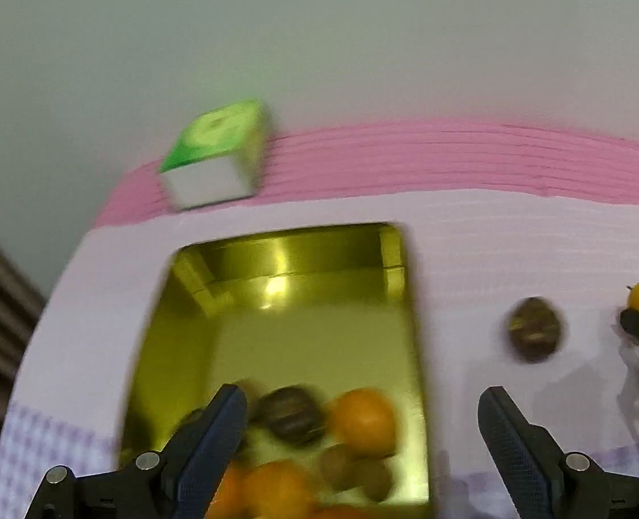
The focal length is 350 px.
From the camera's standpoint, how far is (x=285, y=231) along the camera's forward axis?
24.5 centimetres

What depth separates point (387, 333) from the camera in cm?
22.5

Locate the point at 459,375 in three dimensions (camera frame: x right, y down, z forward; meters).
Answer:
(0.086, 0.071, 0.196)

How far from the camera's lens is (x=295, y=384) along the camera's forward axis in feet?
0.637

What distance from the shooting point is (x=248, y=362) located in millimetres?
231

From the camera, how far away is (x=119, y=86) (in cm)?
39.2

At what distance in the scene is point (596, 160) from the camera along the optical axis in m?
0.314

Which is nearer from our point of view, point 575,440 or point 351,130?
point 575,440

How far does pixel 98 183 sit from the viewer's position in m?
0.527

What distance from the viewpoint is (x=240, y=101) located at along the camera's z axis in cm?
41.2

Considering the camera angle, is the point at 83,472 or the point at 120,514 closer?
the point at 120,514

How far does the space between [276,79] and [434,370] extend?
1.211 ft

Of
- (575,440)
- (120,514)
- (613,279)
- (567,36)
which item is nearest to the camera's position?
(120,514)

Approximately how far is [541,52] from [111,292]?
547mm

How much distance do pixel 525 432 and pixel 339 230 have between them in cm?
18.3

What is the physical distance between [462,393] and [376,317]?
0.257 feet

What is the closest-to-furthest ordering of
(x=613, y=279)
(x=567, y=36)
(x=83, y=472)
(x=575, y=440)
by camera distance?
1. (x=575, y=440)
2. (x=83, y=472)
3. (x=613, y=279)
4. (x=567, y=36)

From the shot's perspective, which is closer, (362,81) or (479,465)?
(479,465)

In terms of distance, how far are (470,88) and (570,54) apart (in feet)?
0.474

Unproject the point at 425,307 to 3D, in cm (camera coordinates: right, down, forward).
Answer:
(7.4, 3.3, 23.3)

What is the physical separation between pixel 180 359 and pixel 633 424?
322 millimetres

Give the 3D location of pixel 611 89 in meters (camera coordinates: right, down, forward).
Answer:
(0.369, -0.242, 0.299)

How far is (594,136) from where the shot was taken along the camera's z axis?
0.344 m
